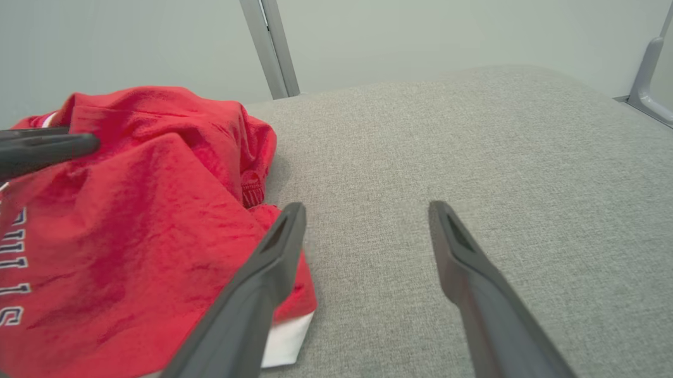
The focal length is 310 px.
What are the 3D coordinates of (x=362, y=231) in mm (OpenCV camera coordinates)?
(17, 28, 205)

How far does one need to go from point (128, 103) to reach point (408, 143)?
0.203 meters

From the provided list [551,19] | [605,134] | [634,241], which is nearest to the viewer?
[634,241]

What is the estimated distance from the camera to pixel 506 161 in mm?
236

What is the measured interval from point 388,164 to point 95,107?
0.628 ft

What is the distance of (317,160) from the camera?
273mm

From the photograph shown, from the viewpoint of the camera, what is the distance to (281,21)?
25.10 inches

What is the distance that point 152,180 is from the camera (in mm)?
160

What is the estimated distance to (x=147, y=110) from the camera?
176 mm

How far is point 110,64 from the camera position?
0.669m

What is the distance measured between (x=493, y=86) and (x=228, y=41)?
53.8 cm

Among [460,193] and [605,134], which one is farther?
[605,134]

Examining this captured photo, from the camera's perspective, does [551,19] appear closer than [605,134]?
No

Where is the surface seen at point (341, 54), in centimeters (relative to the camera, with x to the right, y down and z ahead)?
(1.2, -29.5, 68.0)

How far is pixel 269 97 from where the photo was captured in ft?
2.364

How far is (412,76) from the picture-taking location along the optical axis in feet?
2.330

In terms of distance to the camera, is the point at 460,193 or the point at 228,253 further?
the point at 460,193

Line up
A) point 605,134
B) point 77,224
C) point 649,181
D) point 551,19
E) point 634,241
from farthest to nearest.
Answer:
point 551,19 → point 605,134 → point 649,181 → point 634,241 → point 77,224

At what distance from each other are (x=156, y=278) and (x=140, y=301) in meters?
0.013

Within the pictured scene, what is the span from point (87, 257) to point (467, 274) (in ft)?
0.533

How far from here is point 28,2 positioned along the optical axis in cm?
59.0

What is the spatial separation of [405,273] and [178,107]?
16.1 centimetres

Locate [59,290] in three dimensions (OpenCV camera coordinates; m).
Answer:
(-0.123, 0.045, 0.142)
